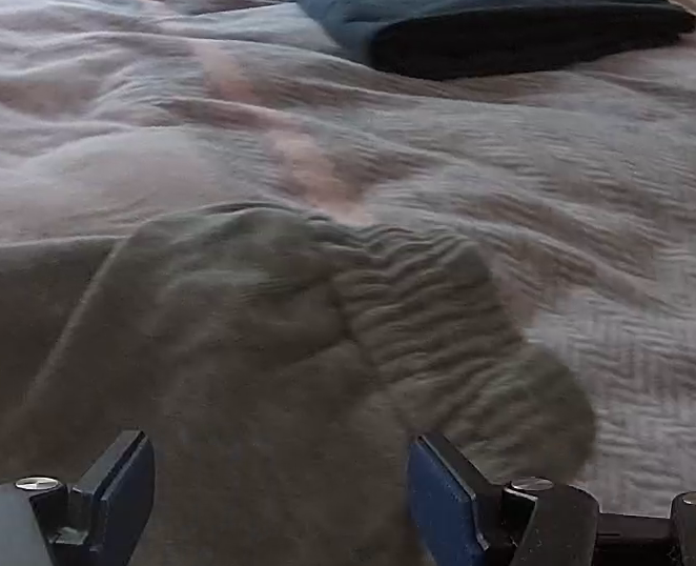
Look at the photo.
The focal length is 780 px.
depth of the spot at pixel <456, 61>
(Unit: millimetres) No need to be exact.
597mm

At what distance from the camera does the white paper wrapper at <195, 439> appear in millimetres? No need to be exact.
This image doesn't seem to have a white paper wrapper in it.

